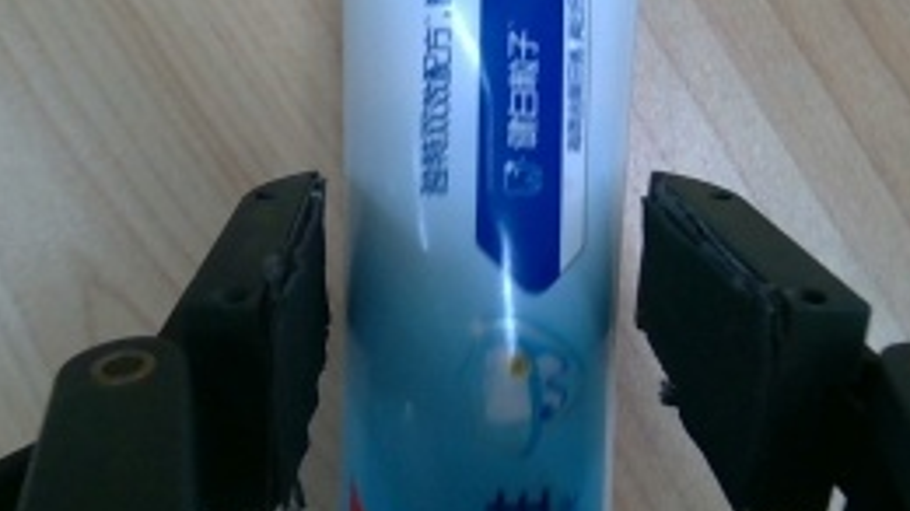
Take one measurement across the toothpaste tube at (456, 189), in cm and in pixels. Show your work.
Actual size ≈ 3.1 cm
Edges: (351, 189), (621, 189)
Size in the image = 621 - 351 = 270 px
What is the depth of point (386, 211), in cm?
9.8
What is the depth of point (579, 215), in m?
0.095
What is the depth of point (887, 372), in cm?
6.5
